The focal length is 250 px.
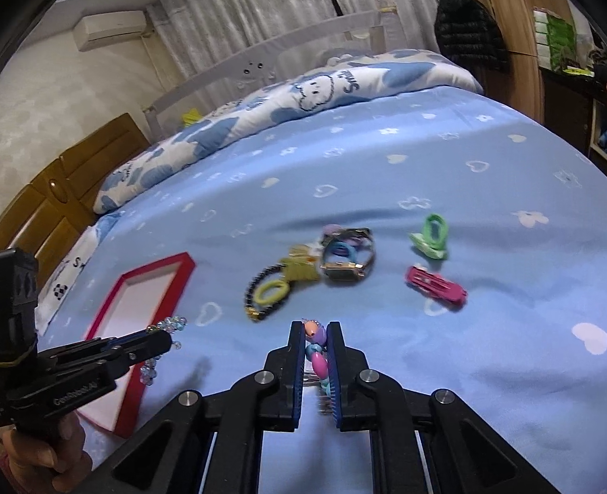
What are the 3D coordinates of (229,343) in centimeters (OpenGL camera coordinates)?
(-7.5, -9.5, -22.7)

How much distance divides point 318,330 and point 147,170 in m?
1.300

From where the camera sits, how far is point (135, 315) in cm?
32.8

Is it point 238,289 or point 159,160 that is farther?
point 159,160

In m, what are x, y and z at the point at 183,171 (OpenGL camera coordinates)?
(-0.520, 0.332, -0.954)

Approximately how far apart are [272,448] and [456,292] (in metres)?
0.182

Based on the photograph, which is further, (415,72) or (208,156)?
(208,156)

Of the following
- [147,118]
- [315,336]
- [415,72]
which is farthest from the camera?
[147,118]

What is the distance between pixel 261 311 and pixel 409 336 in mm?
144

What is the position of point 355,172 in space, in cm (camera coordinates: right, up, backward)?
(8.6, 12.7, -40.0)

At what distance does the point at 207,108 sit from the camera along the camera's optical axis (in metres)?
1.465

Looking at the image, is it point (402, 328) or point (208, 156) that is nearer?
point (402, 328)

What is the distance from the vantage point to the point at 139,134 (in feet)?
4.943

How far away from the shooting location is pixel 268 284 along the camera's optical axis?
0.268 metres

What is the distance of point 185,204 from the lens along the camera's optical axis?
604mm

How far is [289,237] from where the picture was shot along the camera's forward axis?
1.057 feet

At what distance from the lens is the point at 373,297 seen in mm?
211

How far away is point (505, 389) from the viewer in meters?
0.098

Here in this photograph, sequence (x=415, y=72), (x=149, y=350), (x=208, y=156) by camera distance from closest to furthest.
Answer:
(x=149, y=350)
(x=415, y=72)
(x=208, y=156)

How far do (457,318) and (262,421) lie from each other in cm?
16.6

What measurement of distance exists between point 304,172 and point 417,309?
350 mm

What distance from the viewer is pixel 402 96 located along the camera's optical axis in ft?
2.379

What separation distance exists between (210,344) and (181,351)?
1.69 inches
